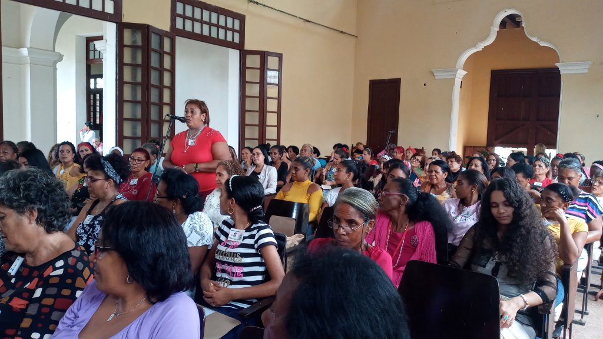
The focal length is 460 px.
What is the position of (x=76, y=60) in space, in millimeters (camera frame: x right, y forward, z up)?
(-4958, 10102, 2392)

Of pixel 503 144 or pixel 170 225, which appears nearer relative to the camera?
pixel 170 225

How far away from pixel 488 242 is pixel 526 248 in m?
0.19

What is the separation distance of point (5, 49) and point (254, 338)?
28.7ft

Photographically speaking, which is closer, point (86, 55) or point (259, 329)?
point (259, 329)

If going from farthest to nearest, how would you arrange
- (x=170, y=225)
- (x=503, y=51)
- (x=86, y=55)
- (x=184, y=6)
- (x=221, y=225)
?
(x=503, y=51)
(x=86, y=55)
(x=184, y=6)
(x=221, y=225)
(x=170, y=225)

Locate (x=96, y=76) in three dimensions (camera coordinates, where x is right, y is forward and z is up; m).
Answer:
(-4.56, 10.23, 2.07)

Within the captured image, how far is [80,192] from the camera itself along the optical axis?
340 cm

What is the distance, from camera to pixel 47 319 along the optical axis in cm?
156

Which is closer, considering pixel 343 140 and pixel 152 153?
pixel 152 153

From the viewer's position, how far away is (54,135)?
8.87 m

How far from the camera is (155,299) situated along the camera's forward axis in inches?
53.6

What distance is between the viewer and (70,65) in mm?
10352

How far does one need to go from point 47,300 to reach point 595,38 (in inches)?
394

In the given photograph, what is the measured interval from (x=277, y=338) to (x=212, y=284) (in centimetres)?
141

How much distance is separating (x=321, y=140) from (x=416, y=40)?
3159 millimetres

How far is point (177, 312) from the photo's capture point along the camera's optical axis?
52.4 inches

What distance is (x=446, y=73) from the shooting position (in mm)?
10195

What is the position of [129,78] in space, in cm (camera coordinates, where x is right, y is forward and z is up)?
(-239, 638, 126)

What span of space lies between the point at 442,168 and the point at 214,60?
5968 millimetres

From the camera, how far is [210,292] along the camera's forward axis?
6.98ft

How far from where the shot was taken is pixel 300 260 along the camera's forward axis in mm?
887

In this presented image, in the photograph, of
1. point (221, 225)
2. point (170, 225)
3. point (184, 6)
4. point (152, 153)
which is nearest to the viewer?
point (170, 225)
